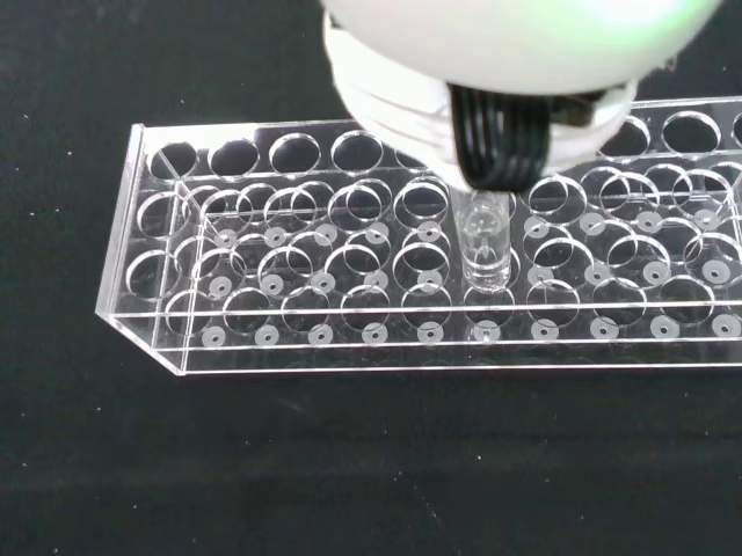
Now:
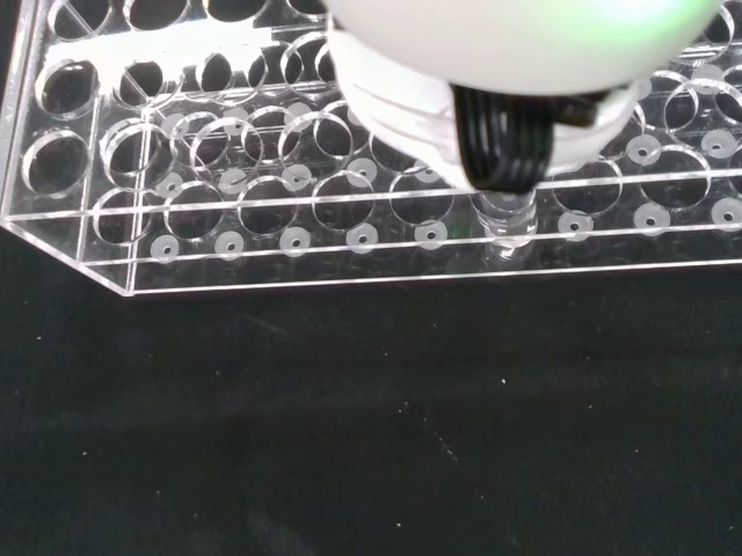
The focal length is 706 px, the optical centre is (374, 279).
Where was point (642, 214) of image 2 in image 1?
[597, 325]
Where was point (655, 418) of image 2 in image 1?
[600, 492]
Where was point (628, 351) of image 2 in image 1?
[581, 437]
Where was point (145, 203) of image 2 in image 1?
[200, 300]
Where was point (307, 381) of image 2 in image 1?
[323, 450]
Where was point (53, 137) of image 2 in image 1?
[149, 254]
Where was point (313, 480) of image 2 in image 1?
[324, 532]
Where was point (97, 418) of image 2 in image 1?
[149, 474]
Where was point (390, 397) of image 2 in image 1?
[389, 467]
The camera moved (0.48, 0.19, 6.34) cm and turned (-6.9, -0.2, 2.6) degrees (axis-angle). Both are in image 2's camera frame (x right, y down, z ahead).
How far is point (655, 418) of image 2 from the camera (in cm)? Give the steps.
Match in image 1: (600, 492)
Lens distortion: small
Without the rotation = (600, 492) rotated by (6.9, 0.2, -2.6) degrees = (604, 392)
Parallax in x = 604 - 655 = -51 px
Pixels from centre = 604 - 374 = 230 px
Depth = (focal length * move right - pixels from centre * move ahead) / parallax = (706 * 0.48 - 230 * 6.34) / (-51) = (338.88 - 1458.2) / (-51) = -1119.32 / (-51) = 21.9 cm
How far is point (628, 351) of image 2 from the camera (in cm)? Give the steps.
Match in image 1: (581, 437)
Lens distortion: small
Without the rotation = (581, 437) rotated by (6.9, 0.2, -2.6) degrees = (585, 340)
Parallax in x = 585 - 628 = -43 px
Pixels from centre = 585 - 374 = 211 px
Depth = (focal length * move right - pixels from centre * move ahead) / parallax = (706 * 0.48 - 211 * 6.34) / (-43) = (338.88 - 1337.74) / (-43) = -998.86 / (-43) = 23.2 cm
